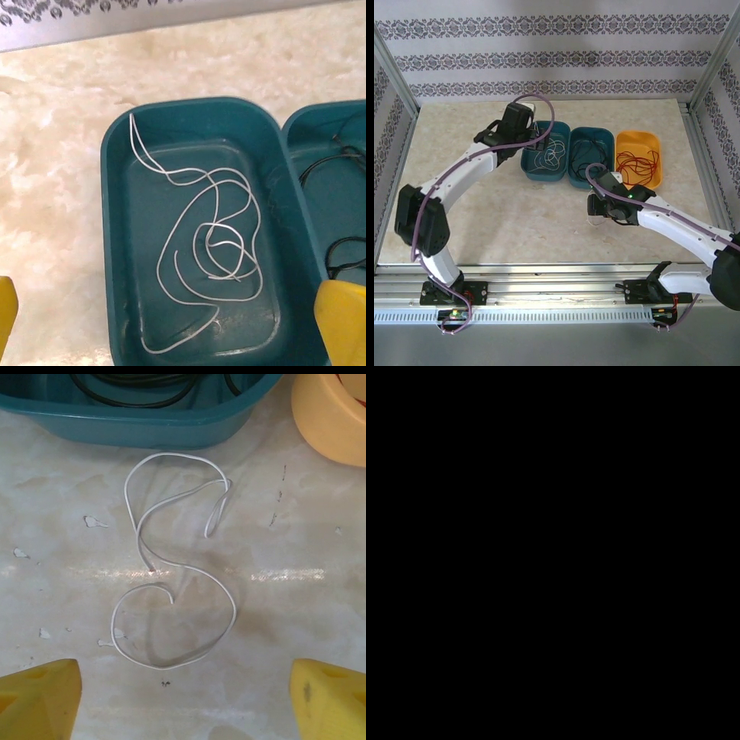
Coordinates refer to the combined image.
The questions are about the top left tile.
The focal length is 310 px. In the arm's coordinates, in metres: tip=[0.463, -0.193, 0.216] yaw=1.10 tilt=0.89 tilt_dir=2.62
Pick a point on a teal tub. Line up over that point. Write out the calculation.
Teal tub: at (109, 227)
Going straight down, the gripper lands at: (150, 312)
Gap right in the image ≈ -0.035 m
Gap up in the image ≈ 0.060 m
Image right, in the arm's axes = (cos(yaw), sin(yaw)) = (cos(1.10), sin(1.10)) = (0.454, 0.891)
Image up, in the arm's axes = (-sin(yaw), cos(yaw)) = (-0.891, 0.454)
Move = gap right × image right + gap up × image up = -0.035 × (0.454, 0.891) + 0.060 × (-0.891, 0.454) = (-0.069, -0.004) m
Target = tip + move = (0.463, -0.193) + (-0.069, -0.004) = (0.394, -0.197) m
Length of the move = √((-0.069)² + (-0.004)²) = 0.069 m
Lined up before the move (within 0.02 m)? 0.069 ≥ 0.02, so no
